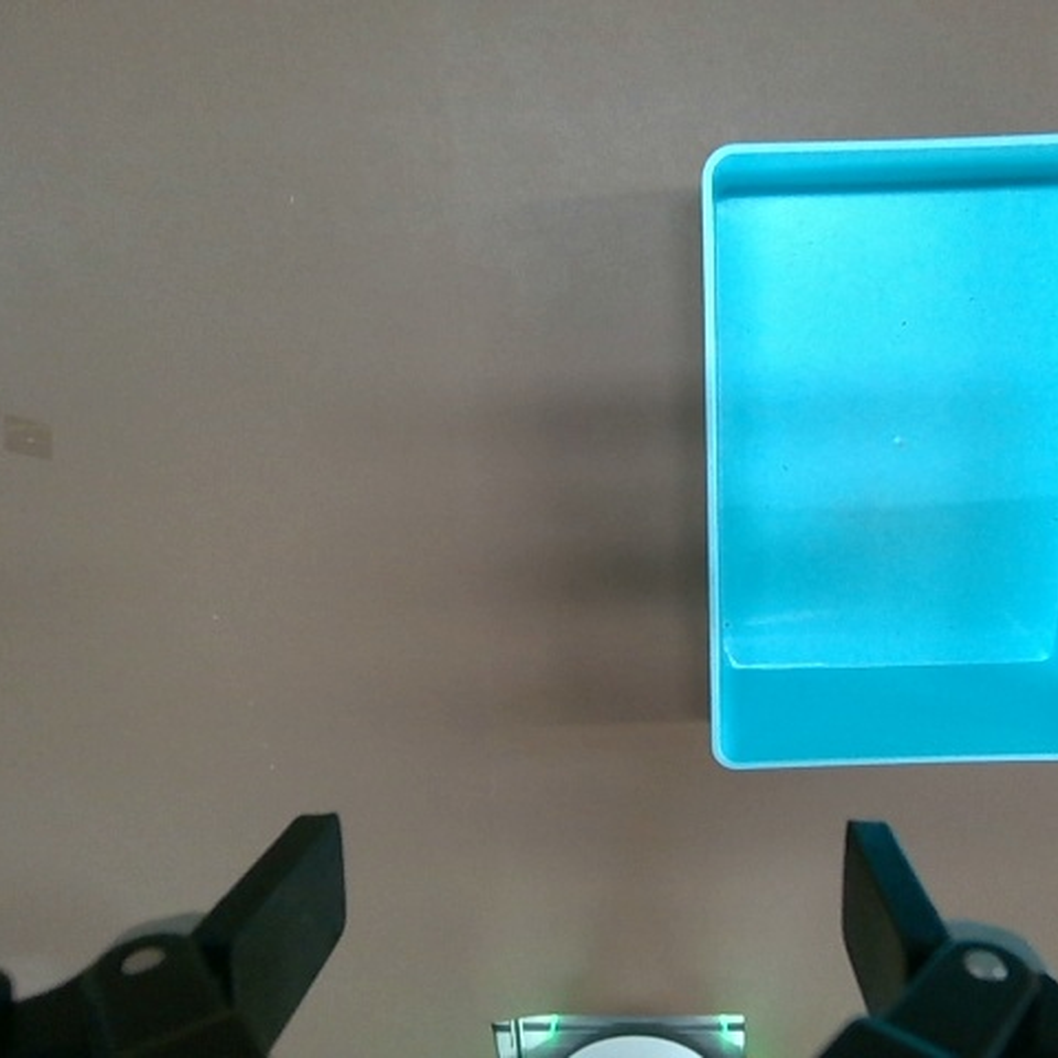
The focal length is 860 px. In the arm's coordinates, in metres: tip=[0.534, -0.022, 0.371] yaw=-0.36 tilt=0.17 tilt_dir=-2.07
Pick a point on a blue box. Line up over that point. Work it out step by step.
Blue box: pixel (964, 329)
Where the gripper would land: (647, 458)
Gap right in the image ≈ 0.188 m
Gap up in the image ≈ 0.075 m
Image right, in the arm's axes = (cos(yaw), sin(yaw)) = (cos(-0.36), sin(-0.36)) = (0.936, -0.352)
Image up, in the arm's axes = (-sin(yaw), cos(yaw)) = (0.352, 0.936)
Move = gap right * image right + gap up * image up = 0.188 * (0.936, -0.352) + 0.075 * (0.352, 0.936) = (0.202, 0.004) m
Goal = tip + move = (0.534, -0.022) + (0.202, 0.004) = (0.736, -0.018) m
Length of the move = sqrt(0.202^2 + 0.004^2) = 0.202 m
Lined up before moving (within 0.02 m)? 0.202 >= 0.02, so no
